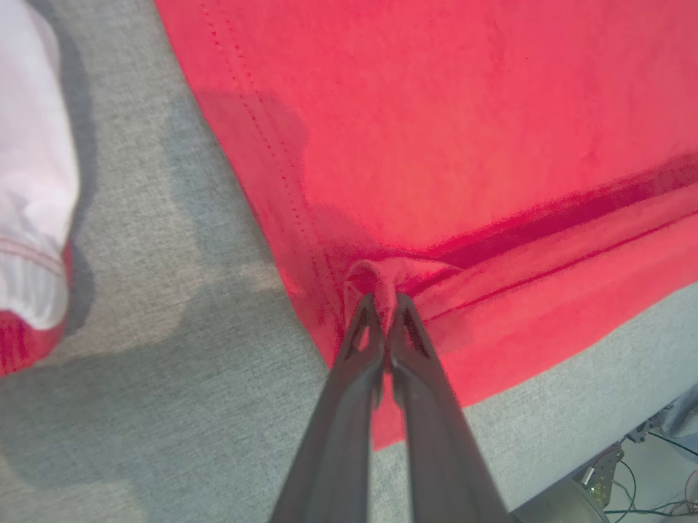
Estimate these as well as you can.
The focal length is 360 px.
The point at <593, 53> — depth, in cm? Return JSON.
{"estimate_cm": 13.3}
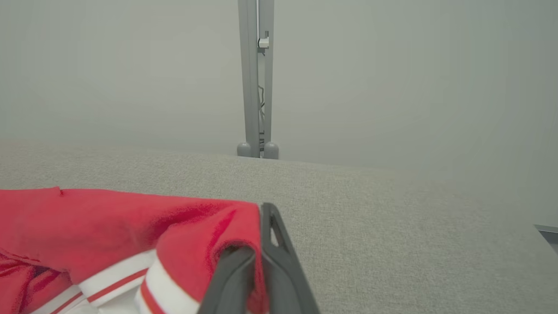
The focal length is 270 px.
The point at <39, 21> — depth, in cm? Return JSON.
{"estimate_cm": 62.4}
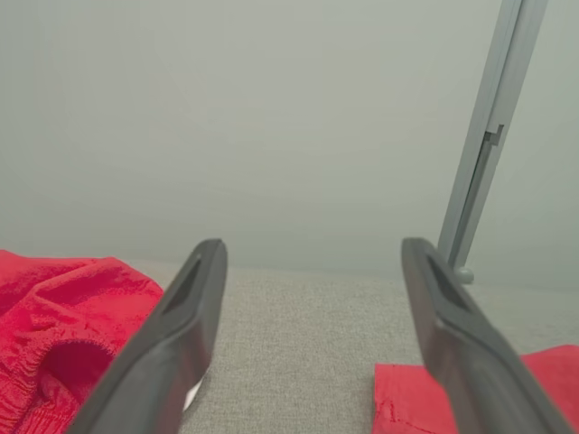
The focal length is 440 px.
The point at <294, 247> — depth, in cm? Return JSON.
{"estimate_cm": 75.6}
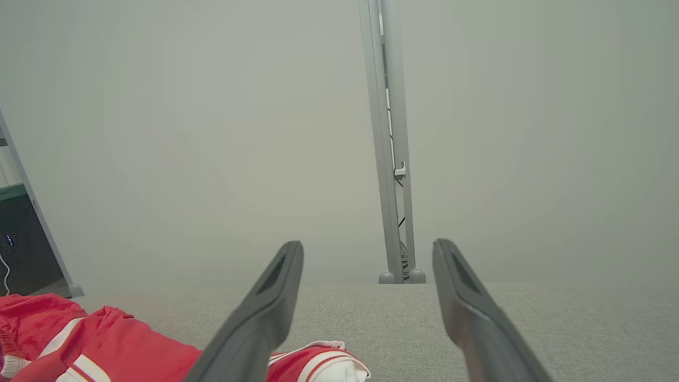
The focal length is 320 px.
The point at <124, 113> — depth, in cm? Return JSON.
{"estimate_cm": 82.5}
